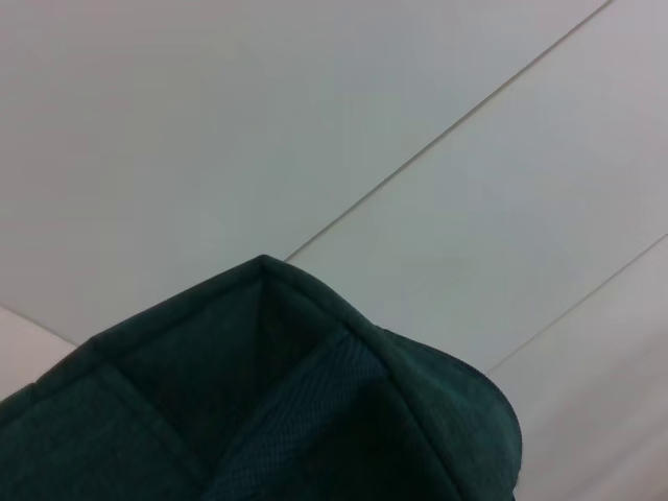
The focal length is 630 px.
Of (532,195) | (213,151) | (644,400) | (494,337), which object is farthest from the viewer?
(644,400)

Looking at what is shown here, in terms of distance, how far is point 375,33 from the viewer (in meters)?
0.424

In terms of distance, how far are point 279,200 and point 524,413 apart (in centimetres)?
59.7

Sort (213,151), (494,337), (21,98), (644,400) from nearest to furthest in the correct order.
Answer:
(21,98), (213,151), (494,337), (644,400)

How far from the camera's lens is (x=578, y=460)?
44.87 inches

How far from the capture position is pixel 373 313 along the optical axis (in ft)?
2.005

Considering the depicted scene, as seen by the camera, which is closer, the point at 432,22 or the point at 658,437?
the point at 432,22

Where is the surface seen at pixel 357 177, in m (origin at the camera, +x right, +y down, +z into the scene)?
(0.024, -0.059, 0.496)

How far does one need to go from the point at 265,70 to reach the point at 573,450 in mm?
939

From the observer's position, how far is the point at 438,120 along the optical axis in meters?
0.493

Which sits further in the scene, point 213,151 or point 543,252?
point 543,252

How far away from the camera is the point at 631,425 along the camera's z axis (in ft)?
3.751

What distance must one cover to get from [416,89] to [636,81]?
227 mm

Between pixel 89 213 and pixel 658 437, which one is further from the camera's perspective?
pixel 658 437

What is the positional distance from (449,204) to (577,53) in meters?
0.156

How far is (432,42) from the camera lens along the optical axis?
447 millimetres

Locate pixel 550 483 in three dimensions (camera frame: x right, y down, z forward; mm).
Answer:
(400, 413, 1149)

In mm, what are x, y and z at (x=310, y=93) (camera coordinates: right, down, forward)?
(-11, -108, 431)

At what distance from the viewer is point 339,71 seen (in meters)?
0.430

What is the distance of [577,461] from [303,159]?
3.057ft

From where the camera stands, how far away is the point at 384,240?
0.554 m

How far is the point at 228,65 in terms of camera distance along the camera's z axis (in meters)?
0.394

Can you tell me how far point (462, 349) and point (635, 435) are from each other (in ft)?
2.190
